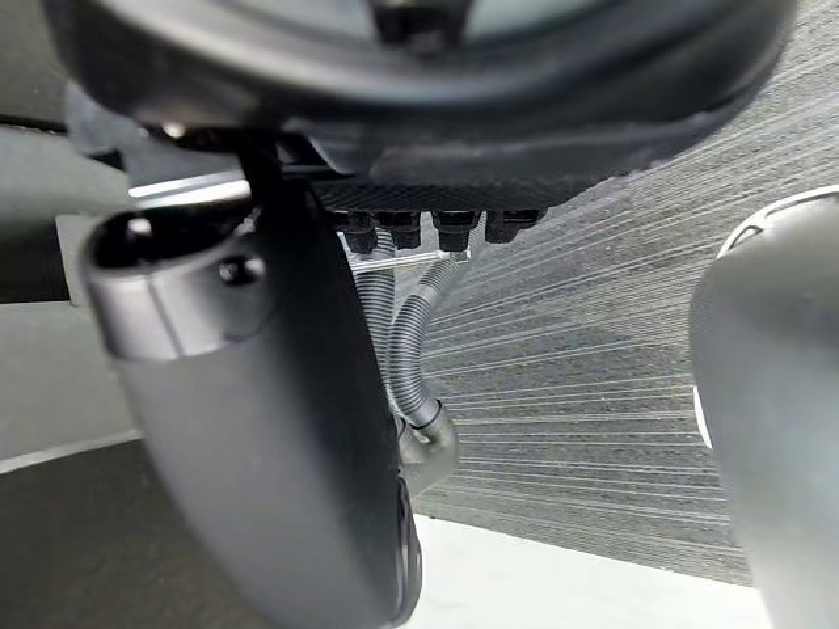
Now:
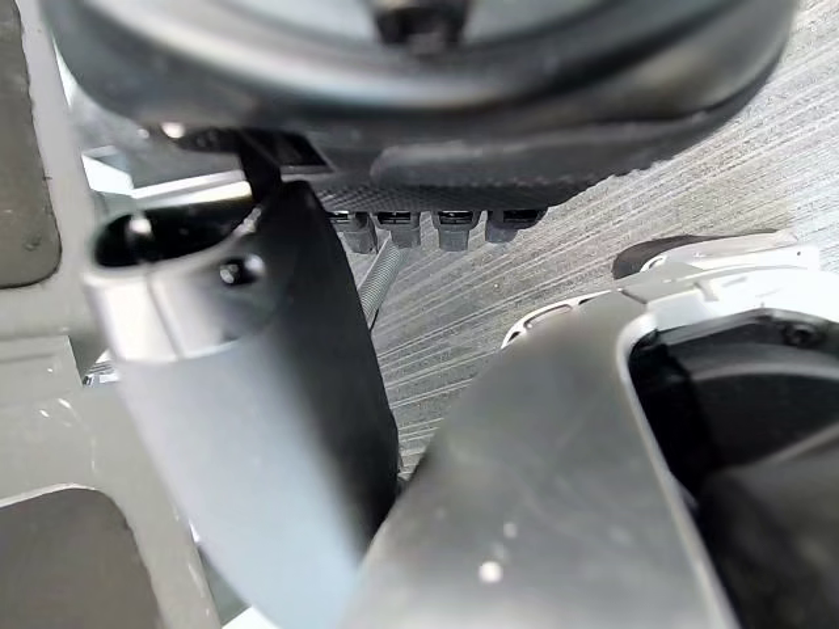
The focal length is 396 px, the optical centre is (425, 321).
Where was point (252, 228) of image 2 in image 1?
on the gripper
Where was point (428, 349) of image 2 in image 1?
[507, 314]
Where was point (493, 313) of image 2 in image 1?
[597, 281]
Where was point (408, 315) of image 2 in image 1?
[489, 274]
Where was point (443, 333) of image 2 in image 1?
[529, 298]
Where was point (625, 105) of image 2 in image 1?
on the gripper
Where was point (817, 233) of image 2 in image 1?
out of view
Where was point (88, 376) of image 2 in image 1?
hidden
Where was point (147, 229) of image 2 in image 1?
on the gripper
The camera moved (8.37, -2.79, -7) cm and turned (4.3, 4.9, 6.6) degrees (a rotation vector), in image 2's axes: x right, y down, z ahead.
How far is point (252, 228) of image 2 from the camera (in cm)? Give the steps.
In image 1: it moves with the camera, so can't triangulate
Estimated depth ≈ 5.0 cm
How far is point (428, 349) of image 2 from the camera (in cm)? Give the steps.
In image 1: (507, 314)
Lens distortion: small
With the camera's turn undone = (507, 314) rotated by (-4.3, -4.9, -6.6) degrees = (473, 336)
Shift in x = 473 − 428 = 45 px
Pixels from centre = 473 − 425 = 48 px
Depth = (focal length × move right − pixels from centre × move ahead) / shift = (396 × 8.37 − 48 × (-7)) / 45 = (3314.52 − (-336)) / 45 = 3650.52 / 45 = 81.1 cm
